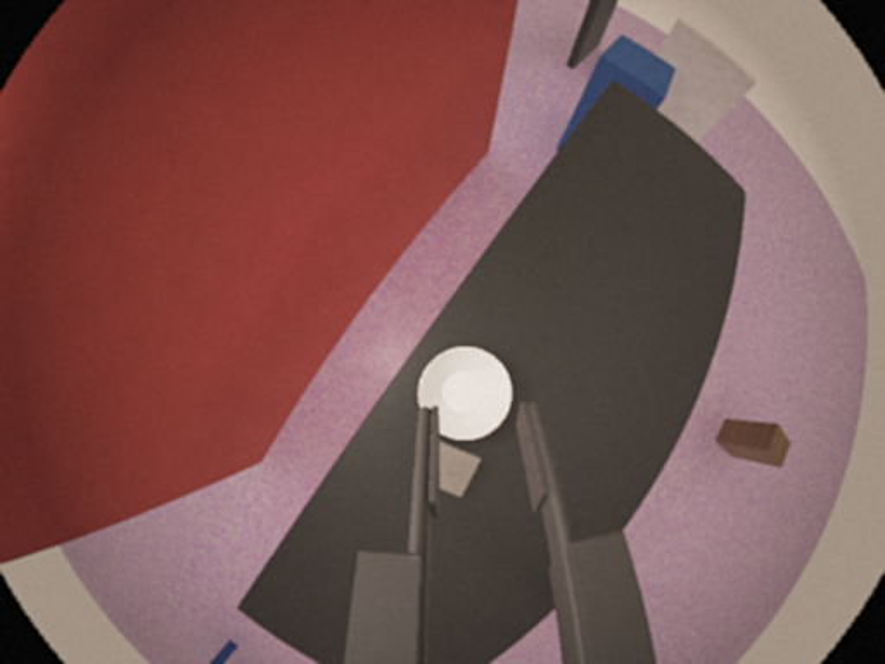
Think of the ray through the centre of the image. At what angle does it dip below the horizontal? ~82 deg
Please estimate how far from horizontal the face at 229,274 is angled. ~90 deg
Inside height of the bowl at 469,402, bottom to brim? ~4.7 centimeters
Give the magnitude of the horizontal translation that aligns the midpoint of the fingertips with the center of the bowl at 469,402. ~2.4 centimeters
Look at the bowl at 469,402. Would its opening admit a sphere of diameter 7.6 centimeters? Yes
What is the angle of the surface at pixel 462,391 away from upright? ~90 deg
